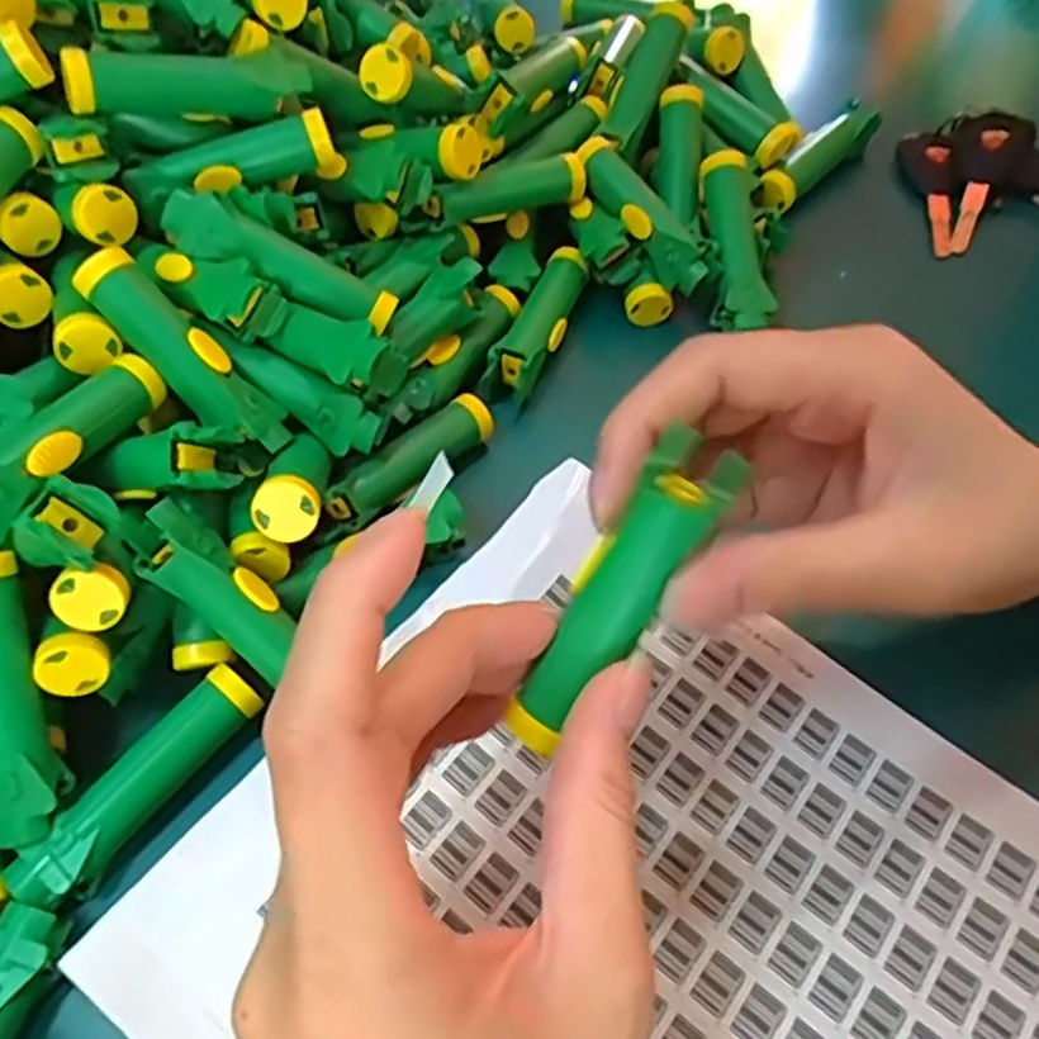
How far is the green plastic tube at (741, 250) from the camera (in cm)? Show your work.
Endpoints: (730, 148), (745, 330)
True size ≈ 7.7 cm
Apparent size = √((745 - 730)² + (330 - 148)²) = 183 px
Focal length ≈ 850 px
Distance from the camera = focal length · true size / apparent size = 850 · 7.7 / 183 = 35.8 cm
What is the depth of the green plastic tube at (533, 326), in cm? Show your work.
Endpoints: (579, 252), (488, 403)
True size ≈ 7.3 cm
Apparent size = √((579 - 488)² + (403 - 252)²) = 176 px
Distance from the camera = focal length · true size / apparent size = 850 · 7.3 / 176 = 35.3 cm
